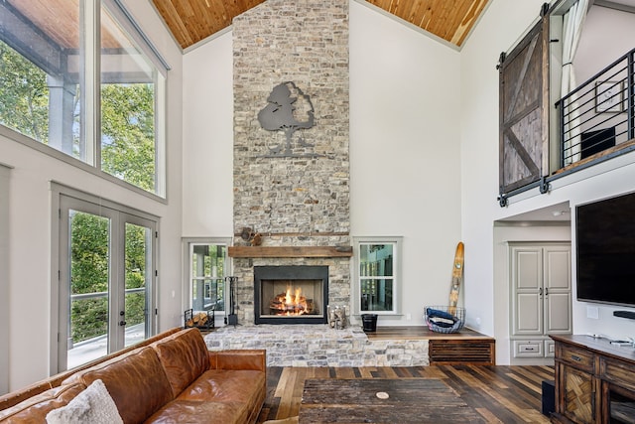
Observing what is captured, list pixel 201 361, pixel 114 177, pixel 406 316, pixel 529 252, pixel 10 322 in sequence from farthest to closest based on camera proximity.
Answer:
1. pixel 406 316
2. pixel 529 252
3. pixel 114 177
4. pixel 201 361
5. pixel 10 322

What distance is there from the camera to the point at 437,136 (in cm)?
727

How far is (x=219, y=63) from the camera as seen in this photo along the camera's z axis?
23.9ft

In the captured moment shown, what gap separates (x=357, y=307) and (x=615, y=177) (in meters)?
4.51

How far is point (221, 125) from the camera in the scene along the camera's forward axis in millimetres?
7273

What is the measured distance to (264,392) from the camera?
164 inches

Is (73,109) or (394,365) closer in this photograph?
(73,109)

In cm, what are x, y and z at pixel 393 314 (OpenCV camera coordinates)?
(133, 180, 702)

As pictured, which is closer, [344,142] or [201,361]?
[201,361]

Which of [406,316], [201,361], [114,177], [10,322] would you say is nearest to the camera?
[10,322]

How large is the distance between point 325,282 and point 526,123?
3.95 m

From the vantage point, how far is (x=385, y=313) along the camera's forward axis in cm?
702

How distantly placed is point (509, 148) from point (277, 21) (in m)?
4.56

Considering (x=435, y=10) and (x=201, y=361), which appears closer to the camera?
(x=201, y=361)

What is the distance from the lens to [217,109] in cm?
728

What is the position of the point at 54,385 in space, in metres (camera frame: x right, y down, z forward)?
(-1.78, 1.17, 2.70)

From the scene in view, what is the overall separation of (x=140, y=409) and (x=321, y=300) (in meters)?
4.48

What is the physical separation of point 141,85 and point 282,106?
2342 millimetres

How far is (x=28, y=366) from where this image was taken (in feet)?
10.5

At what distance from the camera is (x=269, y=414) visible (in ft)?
13.4

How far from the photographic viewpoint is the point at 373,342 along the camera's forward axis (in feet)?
19.6

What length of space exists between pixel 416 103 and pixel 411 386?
17.4 ft

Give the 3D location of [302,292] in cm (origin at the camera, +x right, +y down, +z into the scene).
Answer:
(-28, 145, 718)
